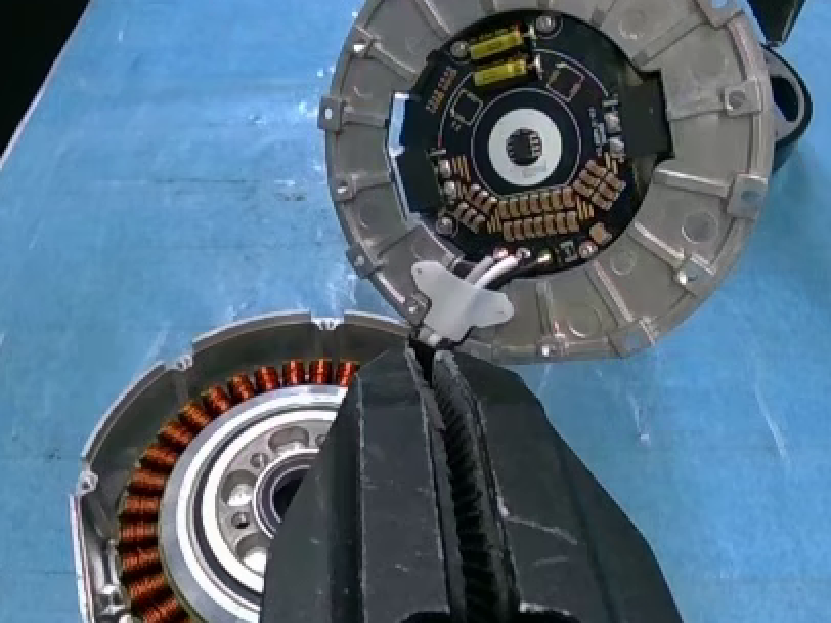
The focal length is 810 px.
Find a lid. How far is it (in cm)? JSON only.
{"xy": [547, 123], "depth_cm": 16.3}
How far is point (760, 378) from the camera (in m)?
0.22
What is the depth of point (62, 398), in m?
0.22
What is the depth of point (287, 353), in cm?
19.3
